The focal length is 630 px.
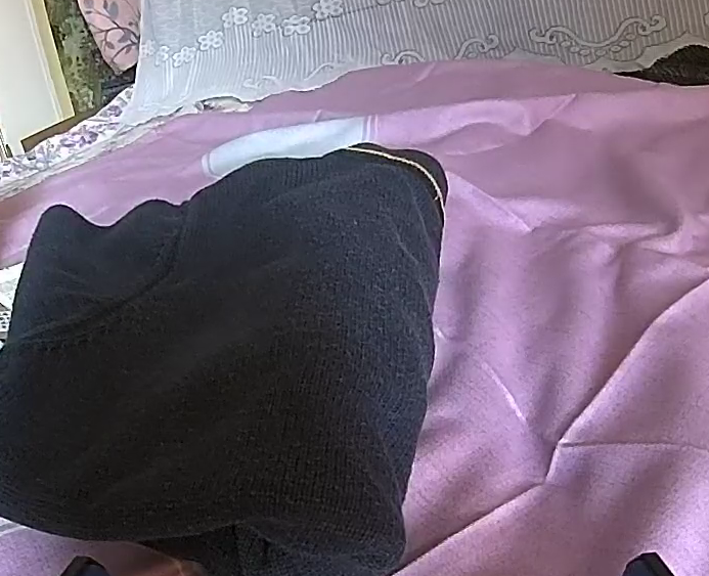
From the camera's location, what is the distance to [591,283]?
29.3cm

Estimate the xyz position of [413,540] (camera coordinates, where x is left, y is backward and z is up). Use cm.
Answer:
(-1.8, -17.9, -7.6)

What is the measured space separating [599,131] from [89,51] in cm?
144.0

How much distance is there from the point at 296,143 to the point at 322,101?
0.704ft

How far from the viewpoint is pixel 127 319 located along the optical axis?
204 millimetres

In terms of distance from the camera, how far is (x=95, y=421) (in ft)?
0.520

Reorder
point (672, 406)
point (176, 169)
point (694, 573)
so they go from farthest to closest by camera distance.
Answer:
point (176, 169)
point (672, 406)
point (694, 573)

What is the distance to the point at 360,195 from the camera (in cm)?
26.1

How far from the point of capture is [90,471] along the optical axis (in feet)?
0.481

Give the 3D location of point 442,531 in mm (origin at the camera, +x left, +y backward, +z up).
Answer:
(-27, -180, -73)

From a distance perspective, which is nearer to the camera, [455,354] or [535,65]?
[455,354]

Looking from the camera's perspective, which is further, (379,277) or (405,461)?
(379,277)

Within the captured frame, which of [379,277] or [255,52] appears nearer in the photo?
[379,277]

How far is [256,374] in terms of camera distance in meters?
0.165

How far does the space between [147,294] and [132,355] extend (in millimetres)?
45

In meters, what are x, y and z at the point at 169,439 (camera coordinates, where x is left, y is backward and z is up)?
(0.047, -0.153, -0.038)

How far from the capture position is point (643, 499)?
16.8 cm

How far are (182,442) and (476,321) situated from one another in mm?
163

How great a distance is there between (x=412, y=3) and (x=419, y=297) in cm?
72.2

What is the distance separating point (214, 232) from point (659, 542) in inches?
7.68

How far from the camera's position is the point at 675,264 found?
0.288 m

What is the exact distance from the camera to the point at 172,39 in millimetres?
1004

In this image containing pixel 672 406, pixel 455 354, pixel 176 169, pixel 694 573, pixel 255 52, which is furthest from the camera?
pixel 255 52
